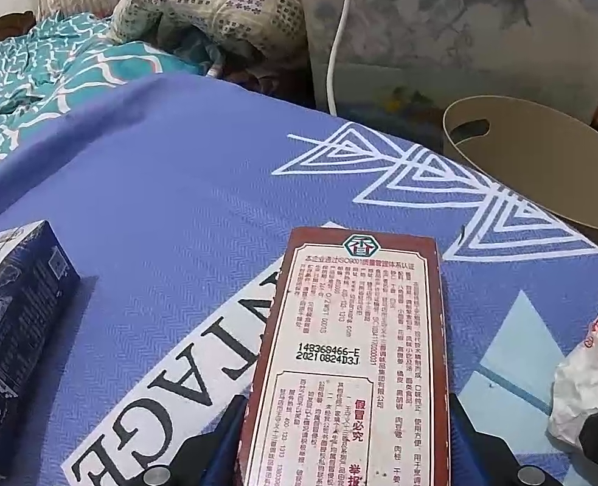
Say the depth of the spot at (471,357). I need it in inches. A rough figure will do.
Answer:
Approx. 5 inches
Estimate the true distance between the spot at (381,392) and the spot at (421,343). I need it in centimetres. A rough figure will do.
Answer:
Approx. 2 centimetres
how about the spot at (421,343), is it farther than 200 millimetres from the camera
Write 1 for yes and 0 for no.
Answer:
0
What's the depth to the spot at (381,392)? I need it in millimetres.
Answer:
Approx. 97 millimetres
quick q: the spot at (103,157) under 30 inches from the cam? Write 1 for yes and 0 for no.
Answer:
1
